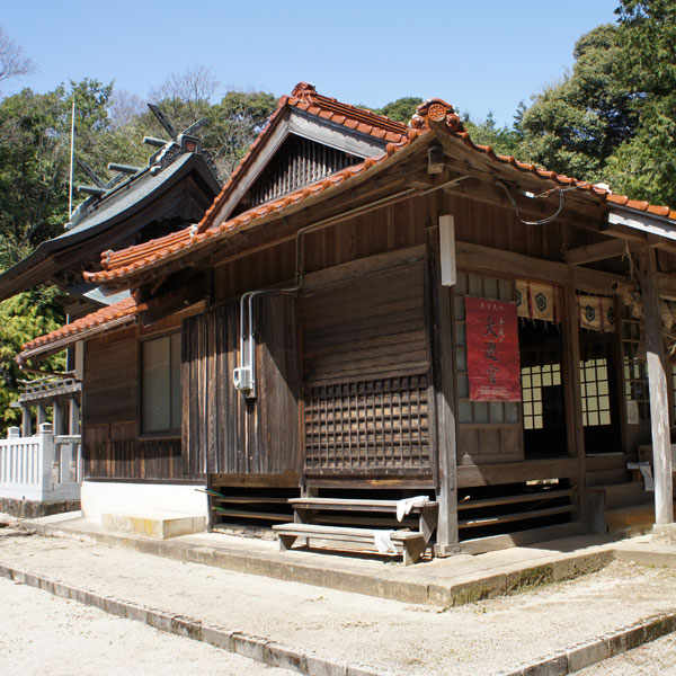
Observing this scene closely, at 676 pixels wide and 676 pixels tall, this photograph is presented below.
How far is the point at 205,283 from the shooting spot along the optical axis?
33.4ft

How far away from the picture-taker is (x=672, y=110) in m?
20.4

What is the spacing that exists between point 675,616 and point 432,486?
2428 mm

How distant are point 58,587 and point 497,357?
5177 millimetres

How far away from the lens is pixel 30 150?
115 feet

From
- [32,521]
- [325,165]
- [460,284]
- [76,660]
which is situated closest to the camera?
[76,660]

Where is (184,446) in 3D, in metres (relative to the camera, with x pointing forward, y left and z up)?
(9.64, 2.06, -1.46)

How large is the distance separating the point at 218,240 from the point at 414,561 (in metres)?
4.09

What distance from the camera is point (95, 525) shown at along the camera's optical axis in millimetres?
11688

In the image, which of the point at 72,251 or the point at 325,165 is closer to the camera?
the point at 325,165

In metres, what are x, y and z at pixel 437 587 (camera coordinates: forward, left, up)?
(5.70, -0.79, -1.98)

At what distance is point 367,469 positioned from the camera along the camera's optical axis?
757 centimetres

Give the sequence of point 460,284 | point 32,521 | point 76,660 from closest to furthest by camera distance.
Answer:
point 76,660
point 460,284
point 32,521

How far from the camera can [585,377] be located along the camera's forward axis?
10.6m

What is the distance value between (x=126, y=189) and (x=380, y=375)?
12.1 metres

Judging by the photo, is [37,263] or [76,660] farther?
[37,263]

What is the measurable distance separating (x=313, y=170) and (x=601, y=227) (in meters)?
3.70

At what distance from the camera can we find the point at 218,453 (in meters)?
9.13

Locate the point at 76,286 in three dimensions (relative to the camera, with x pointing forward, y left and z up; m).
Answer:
(15.24, 5.56, 1.09)

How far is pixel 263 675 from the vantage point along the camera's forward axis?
4.59 m

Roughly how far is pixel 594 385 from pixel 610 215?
373 cm

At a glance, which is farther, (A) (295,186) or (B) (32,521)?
(B) (32,521)

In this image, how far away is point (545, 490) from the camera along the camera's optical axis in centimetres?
817
